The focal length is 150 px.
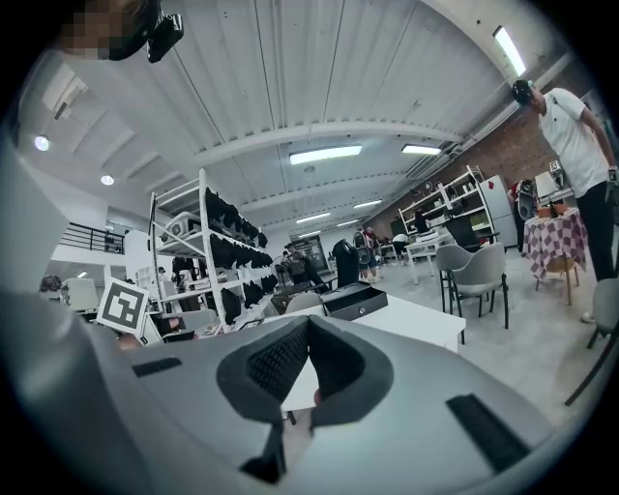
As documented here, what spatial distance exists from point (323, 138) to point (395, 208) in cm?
401.2

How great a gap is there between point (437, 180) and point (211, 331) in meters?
5.592

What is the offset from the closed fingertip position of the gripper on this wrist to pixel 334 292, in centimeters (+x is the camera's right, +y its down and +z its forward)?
(13.4, 18.9, 60.2)

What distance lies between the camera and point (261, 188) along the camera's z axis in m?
3.047

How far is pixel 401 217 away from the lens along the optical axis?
4.483m

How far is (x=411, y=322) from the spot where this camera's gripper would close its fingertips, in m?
0.416

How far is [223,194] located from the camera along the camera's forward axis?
2588 millimetres

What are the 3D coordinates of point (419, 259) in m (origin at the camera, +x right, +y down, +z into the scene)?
(3.588, 0.488, 4.065)

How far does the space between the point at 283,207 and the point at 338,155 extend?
241.3 centimetres

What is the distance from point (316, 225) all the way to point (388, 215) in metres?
2.756

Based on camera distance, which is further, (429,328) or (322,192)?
(322,192)

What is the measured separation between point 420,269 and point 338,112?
3.805 meters

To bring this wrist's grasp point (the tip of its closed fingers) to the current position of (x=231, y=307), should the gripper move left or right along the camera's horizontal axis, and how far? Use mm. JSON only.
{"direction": "left", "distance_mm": 512}

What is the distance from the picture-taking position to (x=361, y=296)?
61.5cm

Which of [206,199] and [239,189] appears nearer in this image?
[206,199]

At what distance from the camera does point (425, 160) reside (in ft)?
9.862

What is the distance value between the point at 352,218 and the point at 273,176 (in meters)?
3.102

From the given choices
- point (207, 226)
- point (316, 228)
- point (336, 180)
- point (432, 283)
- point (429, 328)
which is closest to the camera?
point (429, 328)

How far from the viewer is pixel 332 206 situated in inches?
181.47

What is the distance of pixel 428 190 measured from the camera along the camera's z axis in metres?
3.502

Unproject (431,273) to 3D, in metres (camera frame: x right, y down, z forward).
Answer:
(2.509, 0.583, 2.427)

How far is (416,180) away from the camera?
3924 millimetres

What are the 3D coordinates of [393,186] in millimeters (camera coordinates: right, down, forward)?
(2762, -1923, 4202)

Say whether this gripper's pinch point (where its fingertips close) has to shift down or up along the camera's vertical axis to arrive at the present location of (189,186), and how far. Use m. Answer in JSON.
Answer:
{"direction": "up", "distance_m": 0.543}

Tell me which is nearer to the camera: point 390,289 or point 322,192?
point 390,289

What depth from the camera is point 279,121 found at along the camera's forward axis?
5.136 feet

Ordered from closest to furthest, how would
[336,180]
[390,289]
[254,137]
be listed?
[254,137] < [390,289] < [336,180]
